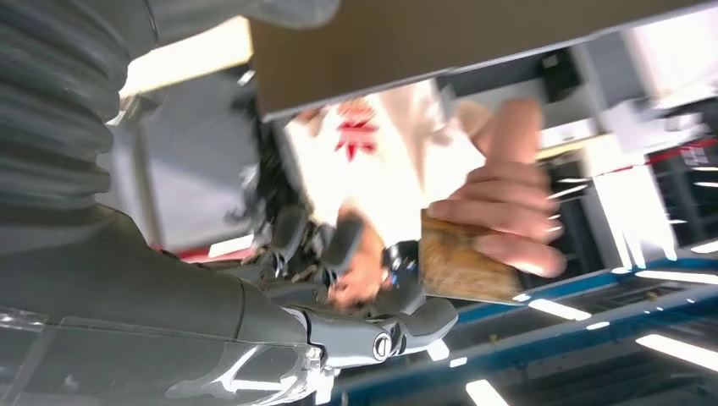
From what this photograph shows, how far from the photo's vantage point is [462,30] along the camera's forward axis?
0.803ft

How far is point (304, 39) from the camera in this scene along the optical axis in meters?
0.260

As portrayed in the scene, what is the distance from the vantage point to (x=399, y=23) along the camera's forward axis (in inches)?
10.04

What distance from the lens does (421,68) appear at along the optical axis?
0.235m

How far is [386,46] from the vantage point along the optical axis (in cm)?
24.6

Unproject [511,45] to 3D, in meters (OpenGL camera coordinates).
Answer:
(0.099, 0.105, -0.233)

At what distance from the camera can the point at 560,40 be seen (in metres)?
0.229

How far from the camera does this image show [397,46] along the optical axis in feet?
0.806

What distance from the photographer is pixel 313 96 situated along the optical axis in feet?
0.776

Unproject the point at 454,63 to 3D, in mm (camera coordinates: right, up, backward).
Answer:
(62, 93, -233)

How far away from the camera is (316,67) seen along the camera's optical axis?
24.8 centimetres

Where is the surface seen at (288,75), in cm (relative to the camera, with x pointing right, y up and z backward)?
(-4.7, 9.0, -24.7)
